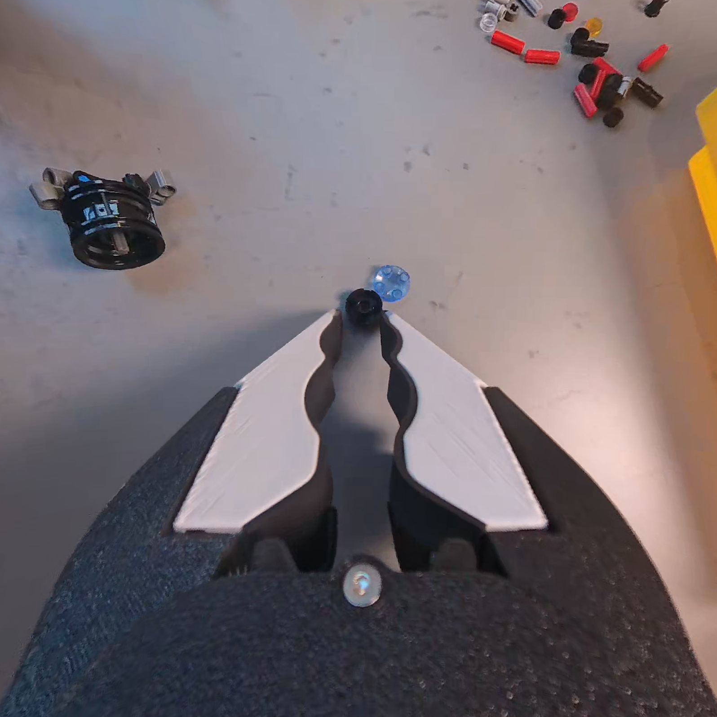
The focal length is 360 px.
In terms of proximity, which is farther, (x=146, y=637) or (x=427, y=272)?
(x=427, y=272)

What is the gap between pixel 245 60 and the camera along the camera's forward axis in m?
0.172

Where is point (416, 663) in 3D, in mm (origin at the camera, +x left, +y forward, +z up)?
(-7, 45, -37)

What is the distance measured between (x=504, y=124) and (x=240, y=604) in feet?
0.677

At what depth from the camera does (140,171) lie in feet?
0.539

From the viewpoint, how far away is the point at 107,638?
0.051m

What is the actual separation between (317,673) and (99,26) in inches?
10.41

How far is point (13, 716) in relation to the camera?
0.045 m

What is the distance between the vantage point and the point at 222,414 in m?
0.087

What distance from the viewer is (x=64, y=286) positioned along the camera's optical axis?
0.157m

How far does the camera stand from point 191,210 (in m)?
0.162

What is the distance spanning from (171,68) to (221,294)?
115mm

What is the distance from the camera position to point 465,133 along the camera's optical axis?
0.551 ft

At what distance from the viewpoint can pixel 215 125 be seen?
16.7 centimetres

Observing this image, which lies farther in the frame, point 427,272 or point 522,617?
point 427,272

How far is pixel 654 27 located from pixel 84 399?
32.1cm

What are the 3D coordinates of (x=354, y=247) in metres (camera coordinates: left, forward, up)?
(0.002, 0.161, 0.050)

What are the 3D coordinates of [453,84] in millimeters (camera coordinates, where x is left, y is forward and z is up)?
(-47, 171, 133)

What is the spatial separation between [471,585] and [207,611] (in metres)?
0.036

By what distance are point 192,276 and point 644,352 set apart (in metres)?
0.200
